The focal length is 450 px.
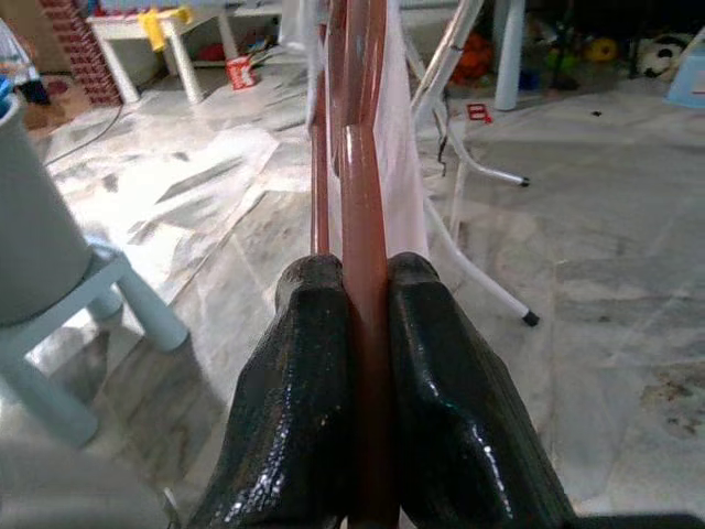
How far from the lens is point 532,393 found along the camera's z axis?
846 millimetres

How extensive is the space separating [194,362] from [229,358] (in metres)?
0.09

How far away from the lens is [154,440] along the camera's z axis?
0.89 meters

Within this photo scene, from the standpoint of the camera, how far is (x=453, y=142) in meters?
1.13

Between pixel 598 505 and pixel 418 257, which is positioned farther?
pixel 598 505

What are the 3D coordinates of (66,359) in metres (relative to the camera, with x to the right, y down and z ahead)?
(-0.694, 0.236, 1.081)

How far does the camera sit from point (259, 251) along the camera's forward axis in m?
1.25

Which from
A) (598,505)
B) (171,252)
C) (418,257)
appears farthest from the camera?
(171,252)

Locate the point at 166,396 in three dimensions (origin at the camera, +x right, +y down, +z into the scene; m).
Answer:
(-0.400, 0.288, 0.960)

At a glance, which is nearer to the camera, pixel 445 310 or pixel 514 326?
pixel 445 310

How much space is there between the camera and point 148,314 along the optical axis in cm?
99.2

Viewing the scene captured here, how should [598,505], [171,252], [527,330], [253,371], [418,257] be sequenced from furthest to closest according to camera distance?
[171,252]
[527,330]
[598,505]
[418,257]
[253,371]

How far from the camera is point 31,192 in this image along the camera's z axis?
785 mm

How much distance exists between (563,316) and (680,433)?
0.28 m

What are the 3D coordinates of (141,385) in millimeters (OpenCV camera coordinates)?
(-469, 273, 992)

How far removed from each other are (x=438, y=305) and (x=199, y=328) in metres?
1.09

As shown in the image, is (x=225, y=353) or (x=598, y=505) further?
(x=225, y=353)

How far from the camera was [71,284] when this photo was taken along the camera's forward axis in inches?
33.16

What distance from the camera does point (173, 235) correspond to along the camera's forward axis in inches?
53.72

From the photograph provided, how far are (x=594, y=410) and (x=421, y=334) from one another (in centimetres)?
89.9

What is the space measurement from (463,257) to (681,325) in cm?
45.3

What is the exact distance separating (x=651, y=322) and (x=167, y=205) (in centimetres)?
139.6

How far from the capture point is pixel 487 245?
1147 mm
